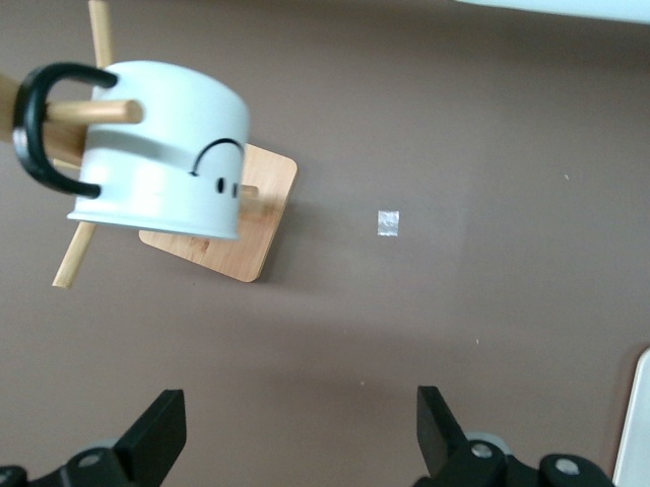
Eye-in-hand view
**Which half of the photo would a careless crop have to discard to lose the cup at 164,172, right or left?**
left

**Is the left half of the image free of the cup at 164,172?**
no

